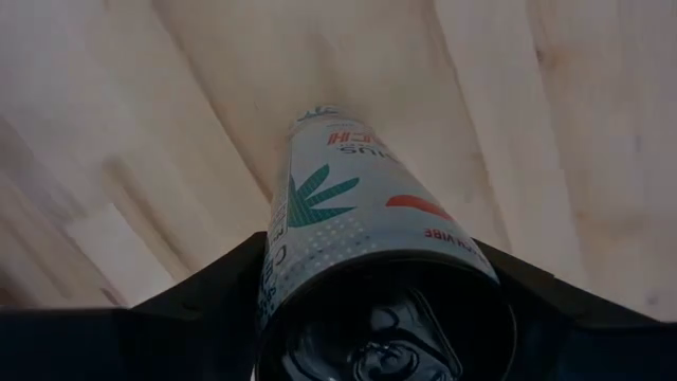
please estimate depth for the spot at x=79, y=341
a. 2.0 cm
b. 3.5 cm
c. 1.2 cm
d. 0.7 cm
b. 3.5 cm
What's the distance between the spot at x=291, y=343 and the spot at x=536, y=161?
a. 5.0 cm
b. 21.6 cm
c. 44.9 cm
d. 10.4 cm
b. 21.6 cm
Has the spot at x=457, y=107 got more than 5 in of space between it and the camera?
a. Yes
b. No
a. Yes
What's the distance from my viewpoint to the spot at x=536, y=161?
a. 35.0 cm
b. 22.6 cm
b. 22.6 cm
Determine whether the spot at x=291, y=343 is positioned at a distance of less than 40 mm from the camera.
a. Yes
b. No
b. No
